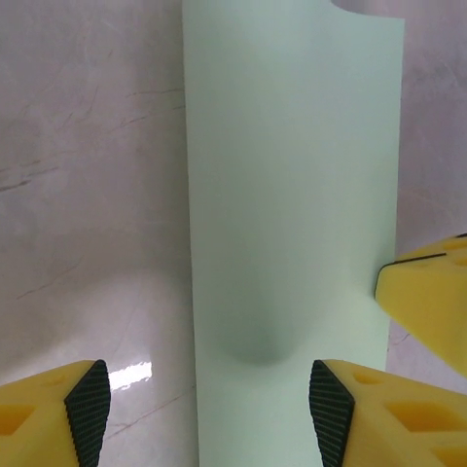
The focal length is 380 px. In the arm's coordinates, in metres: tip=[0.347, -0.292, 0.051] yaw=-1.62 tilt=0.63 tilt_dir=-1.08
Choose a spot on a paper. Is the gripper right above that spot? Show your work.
Paper: at (294, 80)
Going straight down, the gripper lands at: (155, 335)
Offset right in the image ≈ 0.046 m
Offset up in the image ≈ 0.079 m
Image right, in the arm's axes = (cos(yaw), sin(yaw)) = (cos(-1.62), sin(-1.62)) = (-0.049, -0.999)
Image up, in the arm's axes = (-sin(yaw), cos(yaw)) = (0.999, -0.049)
Move = offset right * image right + offset up * image up = 0.046 * (-0.049, -0.999) + 0.079 * (0.999, -0.049) = (0.077, -0.050) m
Target = tip + move = (0.347, -0.292) + (0.077, -0.050) = (0.424, -0.342) m
Length of the move = sqrt(0.077^2 + (-0.050)^2) = 0.092 m
Lined up (within 0.02 m)? 0.092 >= 0.02, so no
